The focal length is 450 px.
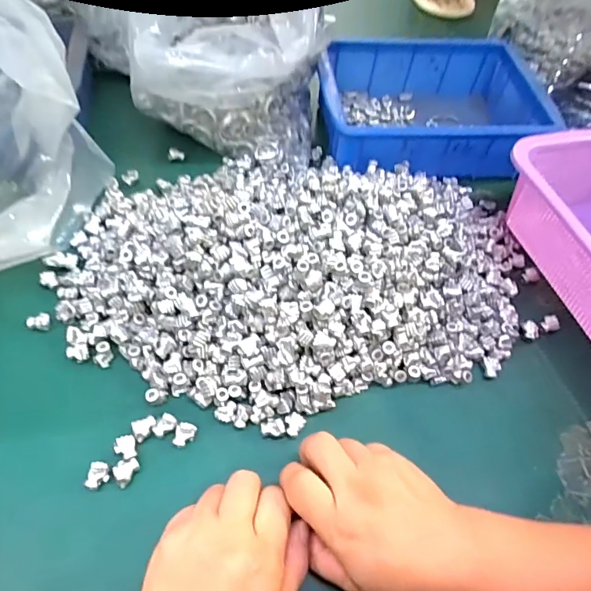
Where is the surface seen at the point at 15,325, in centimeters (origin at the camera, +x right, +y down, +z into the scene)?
(-22.8, 2.5, 36.8)

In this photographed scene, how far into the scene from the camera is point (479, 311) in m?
0.383

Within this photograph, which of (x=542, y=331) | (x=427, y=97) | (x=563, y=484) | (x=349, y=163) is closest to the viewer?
(x=563, y=484)

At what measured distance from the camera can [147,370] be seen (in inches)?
13.85

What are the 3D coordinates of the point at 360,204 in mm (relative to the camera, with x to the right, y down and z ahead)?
(56, -78, 387)

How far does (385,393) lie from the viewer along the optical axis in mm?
367

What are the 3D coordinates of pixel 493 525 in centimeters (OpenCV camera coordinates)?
(12.0, 13.9, 27.4)

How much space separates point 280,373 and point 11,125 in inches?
12.36

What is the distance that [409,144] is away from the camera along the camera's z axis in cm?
46.4

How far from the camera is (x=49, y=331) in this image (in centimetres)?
37.1

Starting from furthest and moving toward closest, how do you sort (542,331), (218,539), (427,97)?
(427,97)
(542,331)
(218,539)

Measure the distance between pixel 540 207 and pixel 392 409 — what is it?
0.213 m

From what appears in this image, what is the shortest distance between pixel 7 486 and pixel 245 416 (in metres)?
0.165

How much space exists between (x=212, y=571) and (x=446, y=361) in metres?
0.229

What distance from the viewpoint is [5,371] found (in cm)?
35.0

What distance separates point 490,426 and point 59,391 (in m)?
0.336

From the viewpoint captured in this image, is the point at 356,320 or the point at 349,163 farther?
the point at 349,163

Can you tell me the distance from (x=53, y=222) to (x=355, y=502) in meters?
0.362

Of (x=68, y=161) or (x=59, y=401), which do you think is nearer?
(x=59, y=401)

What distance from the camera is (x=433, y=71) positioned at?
562mm

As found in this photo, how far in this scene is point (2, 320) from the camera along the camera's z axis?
0.369 meters

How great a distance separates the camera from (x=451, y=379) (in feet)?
1.211

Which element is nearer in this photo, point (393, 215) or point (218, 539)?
point (218, 539)
